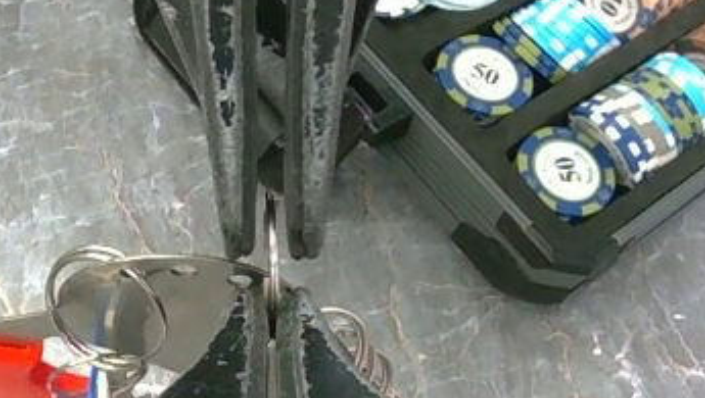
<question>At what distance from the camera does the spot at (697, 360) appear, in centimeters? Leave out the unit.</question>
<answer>38.0</answer>
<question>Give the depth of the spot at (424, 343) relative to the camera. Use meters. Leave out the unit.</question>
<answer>0.360</answer>
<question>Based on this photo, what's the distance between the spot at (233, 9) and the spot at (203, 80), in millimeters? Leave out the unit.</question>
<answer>12</answer>
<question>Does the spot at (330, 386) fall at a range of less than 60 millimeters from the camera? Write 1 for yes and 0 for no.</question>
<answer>0</answer>
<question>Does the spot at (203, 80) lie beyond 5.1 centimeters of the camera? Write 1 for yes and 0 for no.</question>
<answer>1</answer>
